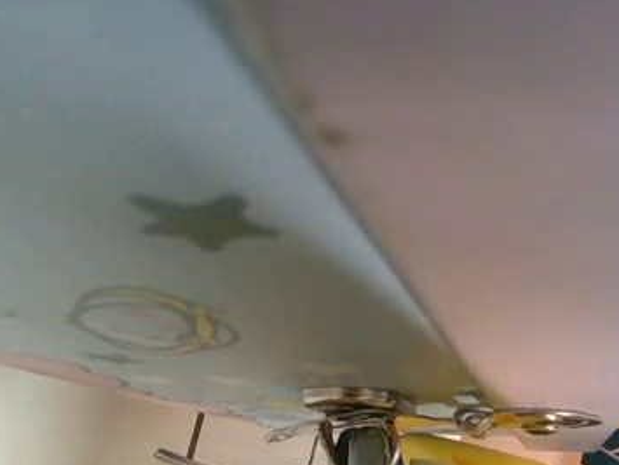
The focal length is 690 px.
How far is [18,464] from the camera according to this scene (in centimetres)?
13.6

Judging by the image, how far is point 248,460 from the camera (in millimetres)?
229

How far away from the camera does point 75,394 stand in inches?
5.81

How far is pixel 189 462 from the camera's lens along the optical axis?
0.19m

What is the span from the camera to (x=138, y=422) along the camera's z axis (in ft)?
0.56

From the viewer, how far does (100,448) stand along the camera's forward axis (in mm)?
158

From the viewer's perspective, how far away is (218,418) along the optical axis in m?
0.21
